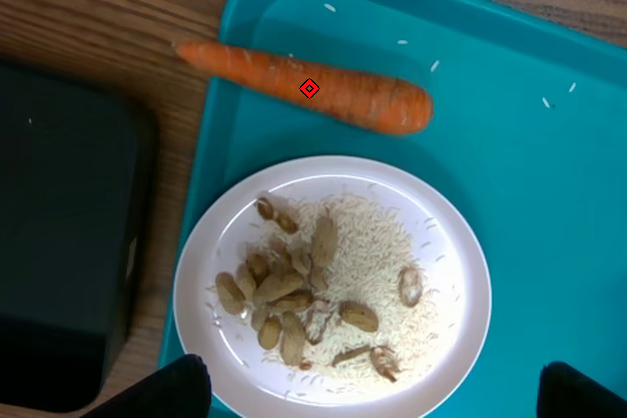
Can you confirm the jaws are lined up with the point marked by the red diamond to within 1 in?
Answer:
no
